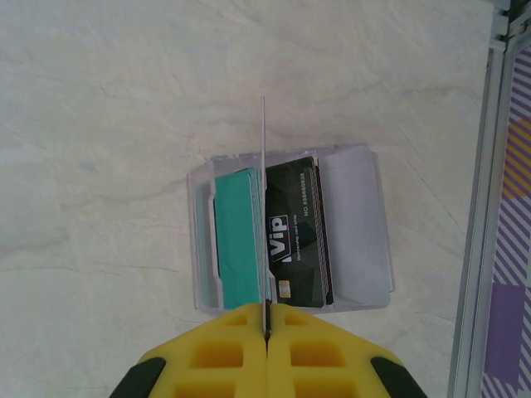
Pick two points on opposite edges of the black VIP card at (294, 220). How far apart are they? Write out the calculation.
Physical size ≈ 8.9 cm
Opposite edges: (288, 162), (303, 306)
Apparent size = √((303 − 288)² + (306 − 162)²) = 145 px
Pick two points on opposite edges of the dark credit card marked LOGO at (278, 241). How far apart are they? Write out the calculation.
Physical size ≈ 2.8 cm
Opposite edges: (276, 216), (281, 260)
Apparent size = √((281 − 276)² + (260 − 216)²) = 44 px
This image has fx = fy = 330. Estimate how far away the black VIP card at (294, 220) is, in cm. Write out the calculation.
Distance = focal length × physical size / apparent size = 330 × 8.9 / 145 = 20.3 cm
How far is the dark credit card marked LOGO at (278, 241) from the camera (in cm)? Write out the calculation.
Distance = focal length × physical size / apparent size = 330 × 2.8 / 44 = 21.0 cm
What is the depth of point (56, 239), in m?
0.232
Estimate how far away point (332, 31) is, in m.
0.287
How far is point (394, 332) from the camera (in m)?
0.257
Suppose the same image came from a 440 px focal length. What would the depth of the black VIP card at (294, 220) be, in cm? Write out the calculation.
Distance = focal length × physical size / apparent size = 440 × 8.9 / 145 = 27.0 cm
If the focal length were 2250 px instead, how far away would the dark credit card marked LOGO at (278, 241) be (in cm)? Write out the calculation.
Distance = focal length × physical size / apparent size = 2250 × 2.8 / 44 = 143.2 cm
